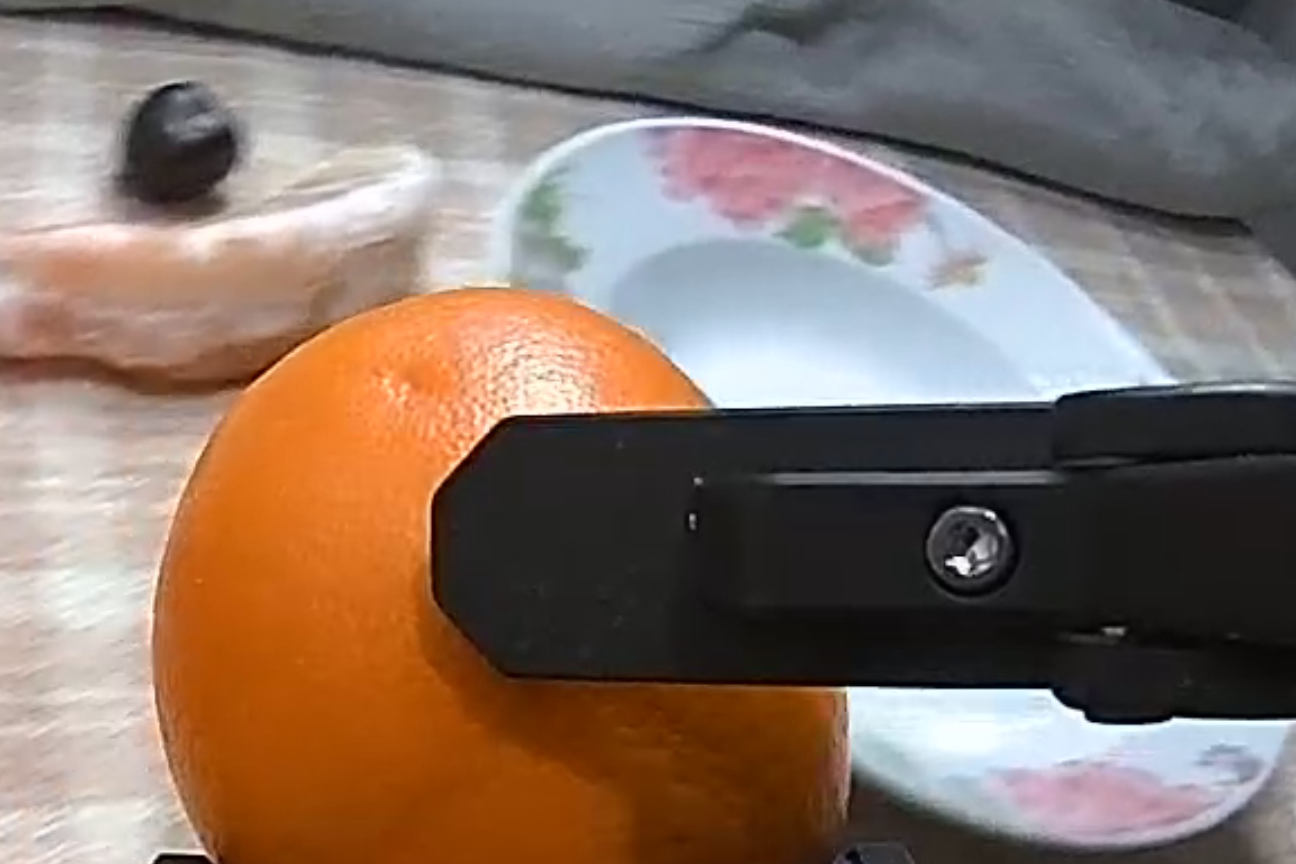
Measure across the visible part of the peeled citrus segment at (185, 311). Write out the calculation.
Physical size ≈ 2.7 cm
Edges: (166, 221), (200, 379)
Size in pixels = sqrt((200 - 166)^2 + (379 - 221)^2) = 162 px
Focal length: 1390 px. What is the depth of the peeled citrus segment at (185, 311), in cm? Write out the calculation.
Distance from the camera = focal length * physical size / size in pixels = 1390 * 2.7 / 162 = 23.2 cm
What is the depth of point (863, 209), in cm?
30.5
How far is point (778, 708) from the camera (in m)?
0.11
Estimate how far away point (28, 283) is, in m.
0.21
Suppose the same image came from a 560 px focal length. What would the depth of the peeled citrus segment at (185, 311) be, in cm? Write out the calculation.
Distance from the camera = focal length * physical size / size in pixels = 560 * 2.7 / 162 = 9.3 cm
